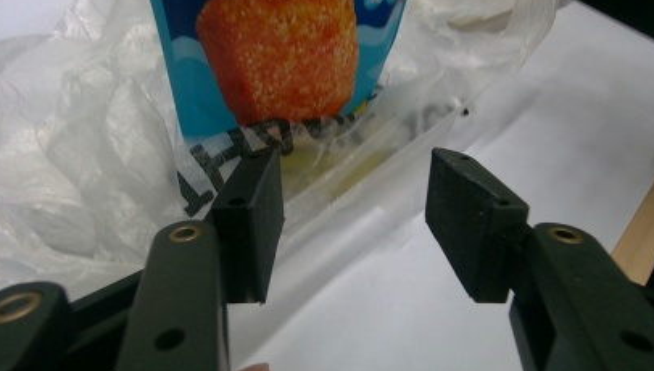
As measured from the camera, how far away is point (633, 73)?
38.8 centimetres

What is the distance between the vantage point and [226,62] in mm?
153

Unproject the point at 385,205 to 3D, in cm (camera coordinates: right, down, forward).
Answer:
(3.7, 1.3, 21.7)

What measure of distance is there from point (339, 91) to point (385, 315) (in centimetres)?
12.2

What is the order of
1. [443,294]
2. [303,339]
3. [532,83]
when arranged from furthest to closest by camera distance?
[532,83] → [443,294] → [303,339]

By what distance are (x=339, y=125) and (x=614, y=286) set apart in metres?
0.161

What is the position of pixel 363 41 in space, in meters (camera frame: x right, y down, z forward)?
(0.019, -0.075, 0.182)

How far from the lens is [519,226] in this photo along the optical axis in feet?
0.252

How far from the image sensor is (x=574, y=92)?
1.120 feet

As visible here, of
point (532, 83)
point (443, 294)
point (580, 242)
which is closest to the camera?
point (580, 242)

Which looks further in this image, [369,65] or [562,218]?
[562,218]

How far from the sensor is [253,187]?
0.087m

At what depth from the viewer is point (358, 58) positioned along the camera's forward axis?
18.8cm

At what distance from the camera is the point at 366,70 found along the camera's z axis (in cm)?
20.2

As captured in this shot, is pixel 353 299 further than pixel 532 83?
No

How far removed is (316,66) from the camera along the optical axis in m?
0.172

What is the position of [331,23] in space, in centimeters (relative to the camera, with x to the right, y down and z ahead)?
(0.2, -7.4, 16.0)

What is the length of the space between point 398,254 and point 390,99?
0.104 meters

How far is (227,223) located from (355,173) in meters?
0.135

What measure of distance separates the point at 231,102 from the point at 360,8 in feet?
0.251

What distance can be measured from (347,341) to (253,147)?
10.3 cm

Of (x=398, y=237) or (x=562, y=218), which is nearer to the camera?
(x=398, y=237)

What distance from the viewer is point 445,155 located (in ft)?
0.339
